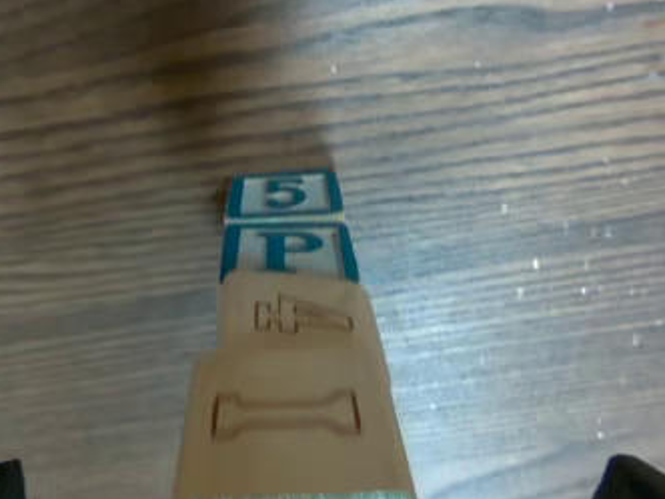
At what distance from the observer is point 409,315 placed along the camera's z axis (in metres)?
0.211

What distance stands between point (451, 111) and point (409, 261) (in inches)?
1.85

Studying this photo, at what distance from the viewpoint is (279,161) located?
0.602 ft

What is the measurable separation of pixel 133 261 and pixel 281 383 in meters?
0.111

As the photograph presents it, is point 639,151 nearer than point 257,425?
No

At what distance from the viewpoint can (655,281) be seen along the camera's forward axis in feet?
0.695

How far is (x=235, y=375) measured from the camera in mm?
101

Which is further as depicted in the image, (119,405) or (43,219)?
(119,405)

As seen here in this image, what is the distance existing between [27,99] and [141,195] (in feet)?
0.130

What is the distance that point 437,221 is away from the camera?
196mm

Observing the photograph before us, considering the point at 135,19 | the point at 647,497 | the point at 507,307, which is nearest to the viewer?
the point at 647,497

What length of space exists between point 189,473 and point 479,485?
7.49 inches

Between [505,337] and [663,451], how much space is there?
0.085m

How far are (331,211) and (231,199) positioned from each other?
2.8 cm

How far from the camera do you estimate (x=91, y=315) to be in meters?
0.202

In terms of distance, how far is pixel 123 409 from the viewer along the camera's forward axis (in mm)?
220

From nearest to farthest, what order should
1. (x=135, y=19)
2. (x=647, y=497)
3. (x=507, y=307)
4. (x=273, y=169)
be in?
(x=647, y=497)
(x=135, y=19)
(x=273, y=169)
(x=507, y=307)

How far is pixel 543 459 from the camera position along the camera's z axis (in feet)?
0.804

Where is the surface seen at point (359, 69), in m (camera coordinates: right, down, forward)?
(0.007, -0.048, 0.174)

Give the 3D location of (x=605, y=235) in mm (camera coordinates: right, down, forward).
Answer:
(82, -4, 203)

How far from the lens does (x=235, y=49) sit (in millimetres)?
168

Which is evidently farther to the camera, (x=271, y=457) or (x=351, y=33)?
(x=351, y=33)

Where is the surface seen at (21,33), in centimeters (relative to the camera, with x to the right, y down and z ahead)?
(-8.0, -5.6, 16.2)
